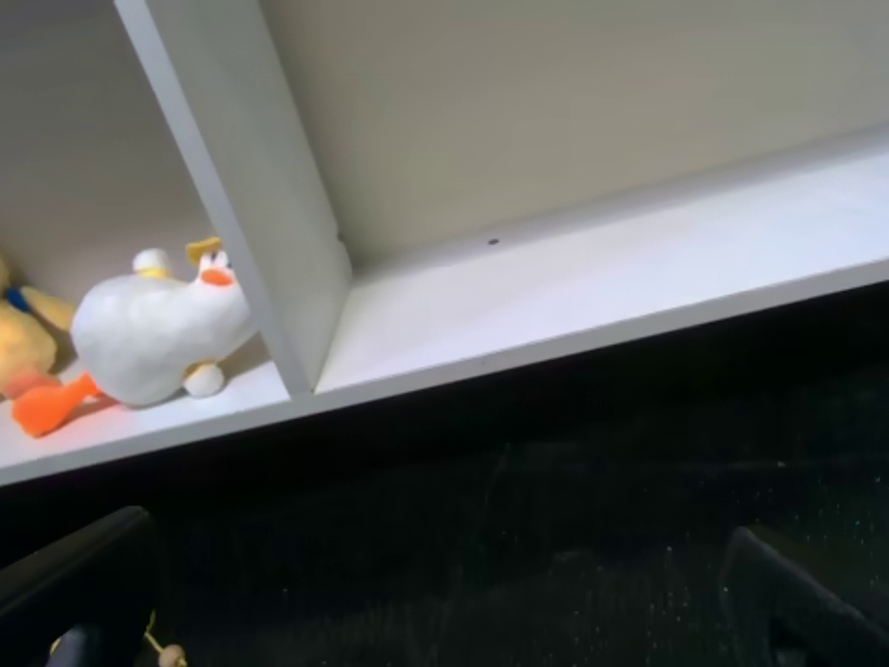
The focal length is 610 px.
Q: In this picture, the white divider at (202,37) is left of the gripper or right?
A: Left, no doubt.
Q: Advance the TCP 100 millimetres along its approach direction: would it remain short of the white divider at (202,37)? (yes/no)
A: Yes
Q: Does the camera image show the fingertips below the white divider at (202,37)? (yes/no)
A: Yes.
